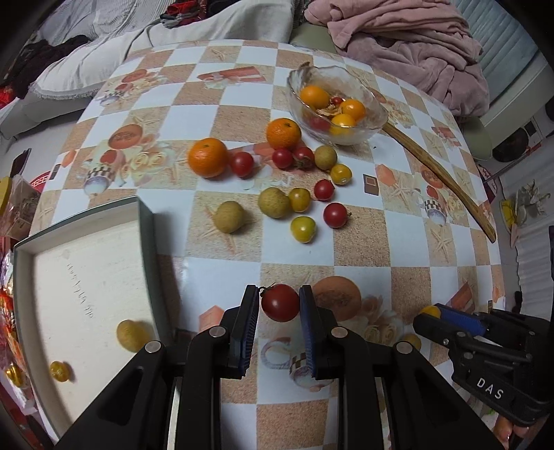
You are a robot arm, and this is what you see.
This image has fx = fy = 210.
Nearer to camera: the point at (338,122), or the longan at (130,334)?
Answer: the longan at (130,334)
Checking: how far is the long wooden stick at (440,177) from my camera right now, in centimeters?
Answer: ~25.3 cm
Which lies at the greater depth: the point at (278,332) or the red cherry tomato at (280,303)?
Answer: the point at (278,332)
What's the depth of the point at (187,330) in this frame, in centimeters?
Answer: ~15.2 cm
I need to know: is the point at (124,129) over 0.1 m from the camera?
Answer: yes
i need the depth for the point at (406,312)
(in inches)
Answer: ~7.4 in
